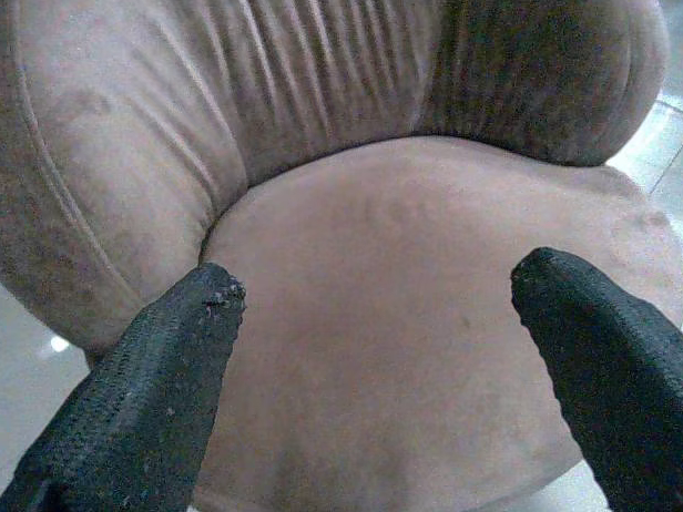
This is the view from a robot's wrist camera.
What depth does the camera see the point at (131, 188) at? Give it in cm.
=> 44.6 cm
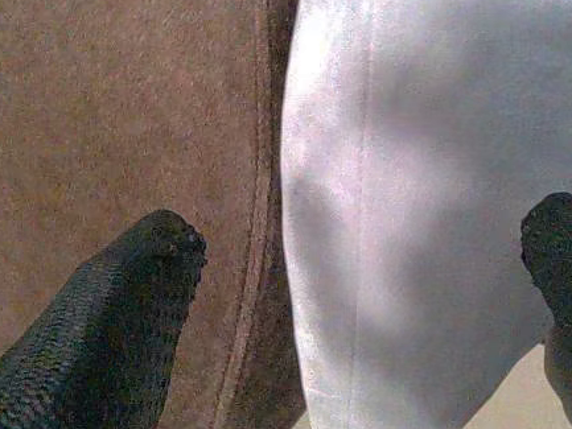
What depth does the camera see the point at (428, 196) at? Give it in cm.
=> 14.1 cm
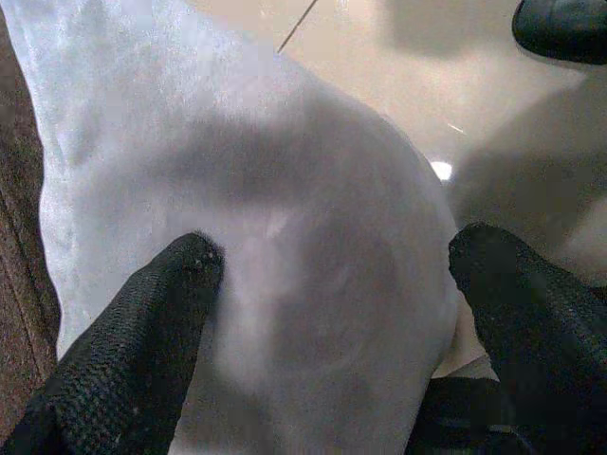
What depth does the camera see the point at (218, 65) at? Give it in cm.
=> 10.7 cm
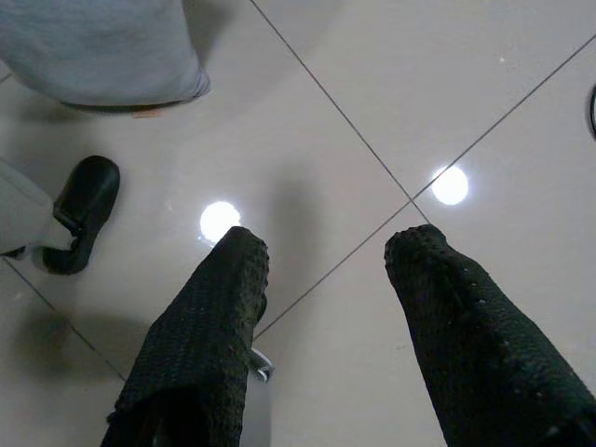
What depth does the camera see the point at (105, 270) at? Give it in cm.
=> 60.8 cm
